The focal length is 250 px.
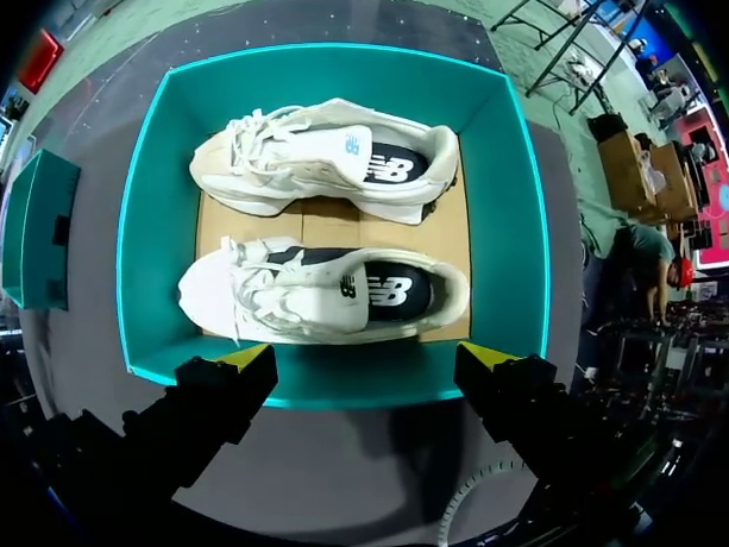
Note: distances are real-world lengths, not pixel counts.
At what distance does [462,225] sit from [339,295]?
19.6 centimetres

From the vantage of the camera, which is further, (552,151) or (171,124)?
(552,151)

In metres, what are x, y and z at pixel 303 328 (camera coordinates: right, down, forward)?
(-0.050, 0.046, 0.200)

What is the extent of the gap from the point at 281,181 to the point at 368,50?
0.149 meters

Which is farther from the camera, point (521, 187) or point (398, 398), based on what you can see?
point (521, 187)

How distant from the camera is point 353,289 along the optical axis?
20.3 cm

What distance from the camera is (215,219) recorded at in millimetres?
271

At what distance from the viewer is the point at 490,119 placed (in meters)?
0.224

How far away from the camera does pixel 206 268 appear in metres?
0.212

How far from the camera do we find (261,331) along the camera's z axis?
206mm

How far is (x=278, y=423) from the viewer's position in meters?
0.284

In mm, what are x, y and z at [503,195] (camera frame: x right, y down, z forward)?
(147, -80, 228)

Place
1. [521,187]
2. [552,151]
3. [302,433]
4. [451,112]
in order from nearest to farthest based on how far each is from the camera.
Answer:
[521,187]
[451,112]
[302,433]
[552,151]

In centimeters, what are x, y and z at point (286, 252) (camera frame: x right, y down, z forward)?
(-7.3, -1.9, 22.7)

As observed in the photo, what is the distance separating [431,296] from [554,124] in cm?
210.2

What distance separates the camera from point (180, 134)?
19.5cm

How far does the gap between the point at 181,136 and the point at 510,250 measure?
0.380 metres

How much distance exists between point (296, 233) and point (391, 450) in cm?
32.6

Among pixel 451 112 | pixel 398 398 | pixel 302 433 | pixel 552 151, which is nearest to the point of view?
pixel 398 398

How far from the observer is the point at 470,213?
302mm

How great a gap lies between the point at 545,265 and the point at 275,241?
10.02 inches

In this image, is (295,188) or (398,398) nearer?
(398,398)

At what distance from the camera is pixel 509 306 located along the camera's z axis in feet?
0.744
